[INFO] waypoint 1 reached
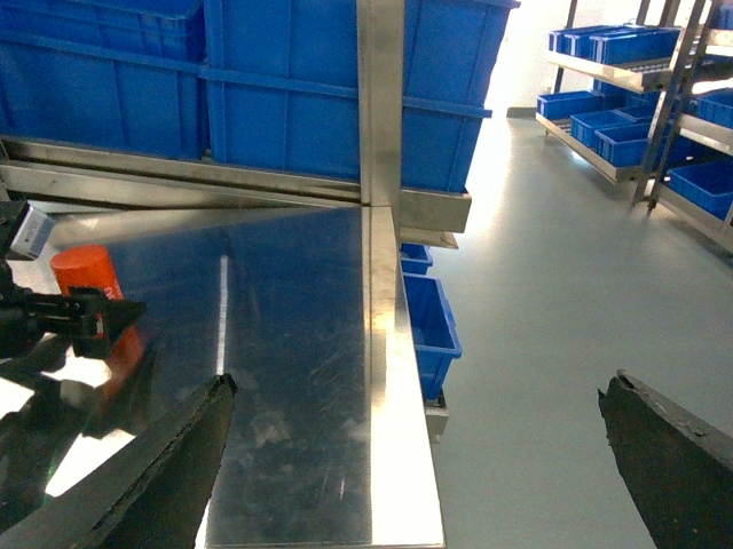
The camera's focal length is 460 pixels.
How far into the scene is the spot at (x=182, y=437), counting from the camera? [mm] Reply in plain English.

81 mm.

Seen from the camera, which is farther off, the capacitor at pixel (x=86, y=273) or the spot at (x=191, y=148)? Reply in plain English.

The spot at (x=191, y=148), it's more distant.

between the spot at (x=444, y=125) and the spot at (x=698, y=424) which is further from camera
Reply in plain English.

The spot at (x=444, y=125), by depth.

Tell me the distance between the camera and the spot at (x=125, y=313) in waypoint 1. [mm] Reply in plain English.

Close to 438 mm.

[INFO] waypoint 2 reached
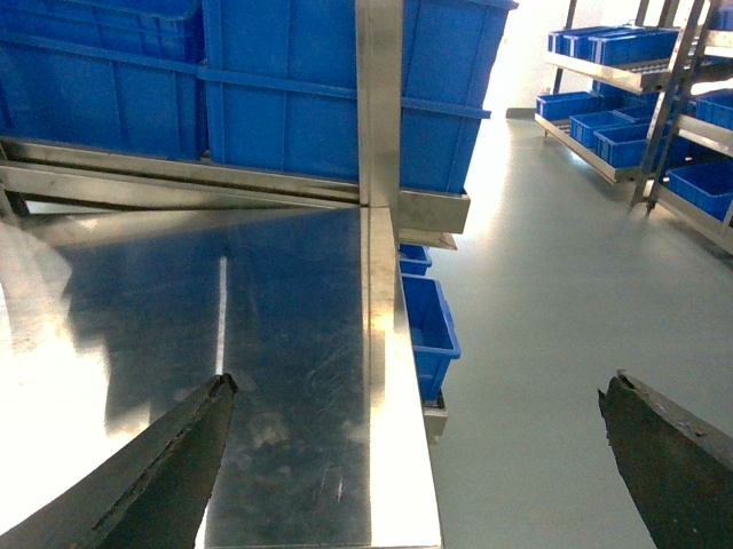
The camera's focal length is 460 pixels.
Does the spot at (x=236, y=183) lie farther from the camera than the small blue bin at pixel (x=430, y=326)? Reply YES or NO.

NO

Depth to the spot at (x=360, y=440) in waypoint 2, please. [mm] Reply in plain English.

About 349 mm.

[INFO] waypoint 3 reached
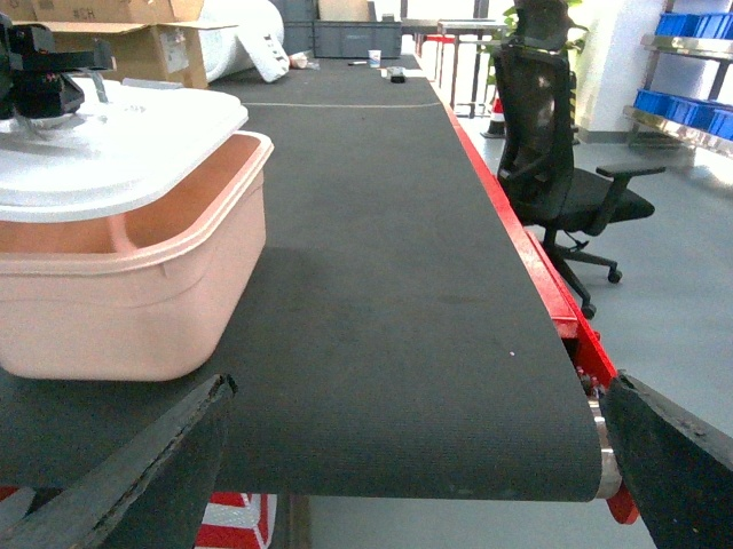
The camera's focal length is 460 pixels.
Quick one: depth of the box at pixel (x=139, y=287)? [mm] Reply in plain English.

That's 323 mm.

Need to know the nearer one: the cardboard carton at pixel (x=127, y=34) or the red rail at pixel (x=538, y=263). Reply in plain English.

The red rail is in front.

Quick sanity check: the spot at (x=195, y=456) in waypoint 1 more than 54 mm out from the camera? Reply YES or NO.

YES

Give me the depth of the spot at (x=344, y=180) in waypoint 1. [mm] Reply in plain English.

804 mm from the camera.

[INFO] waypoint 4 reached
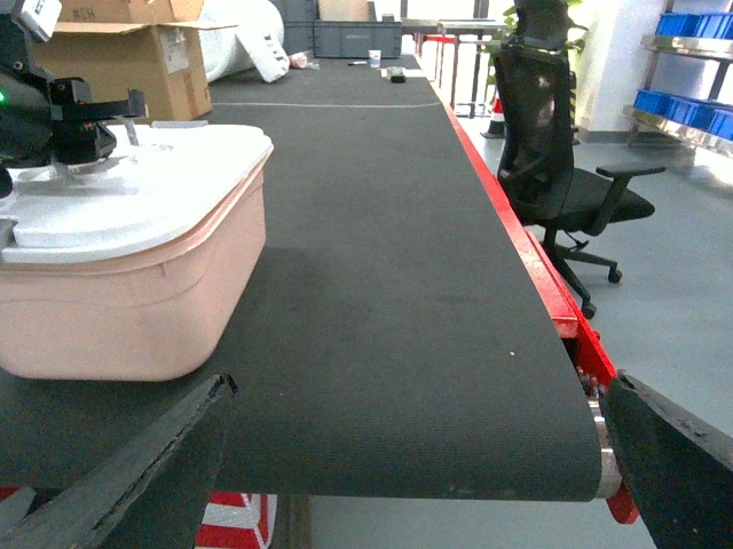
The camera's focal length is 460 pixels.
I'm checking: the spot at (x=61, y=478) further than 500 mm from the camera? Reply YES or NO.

NO

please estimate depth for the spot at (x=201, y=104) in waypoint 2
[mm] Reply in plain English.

I'd say 814 mm.

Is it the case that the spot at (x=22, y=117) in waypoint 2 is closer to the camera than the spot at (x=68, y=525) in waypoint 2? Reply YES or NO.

NO

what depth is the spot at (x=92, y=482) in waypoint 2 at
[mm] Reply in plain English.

I'd say 71 mm.

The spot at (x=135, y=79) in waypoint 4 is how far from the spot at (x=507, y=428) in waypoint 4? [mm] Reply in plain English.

The distance is about 1234 mm.

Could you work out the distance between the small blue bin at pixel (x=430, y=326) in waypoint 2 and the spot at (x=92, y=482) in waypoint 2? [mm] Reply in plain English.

Roughly 1245 mm in a straight line.

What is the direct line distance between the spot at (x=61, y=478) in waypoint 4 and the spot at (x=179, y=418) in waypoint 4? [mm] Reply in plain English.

Straight line: 368 mm.

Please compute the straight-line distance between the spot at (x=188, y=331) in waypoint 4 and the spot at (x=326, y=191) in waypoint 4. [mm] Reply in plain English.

About 509 mm.

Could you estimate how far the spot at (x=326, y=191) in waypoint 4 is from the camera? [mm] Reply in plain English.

About 834 mm.

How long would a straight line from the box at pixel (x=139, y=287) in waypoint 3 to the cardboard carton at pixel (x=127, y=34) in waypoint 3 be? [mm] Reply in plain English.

Roughly 1080 mm in a straight line.

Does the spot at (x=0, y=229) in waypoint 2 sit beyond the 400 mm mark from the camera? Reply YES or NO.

YES

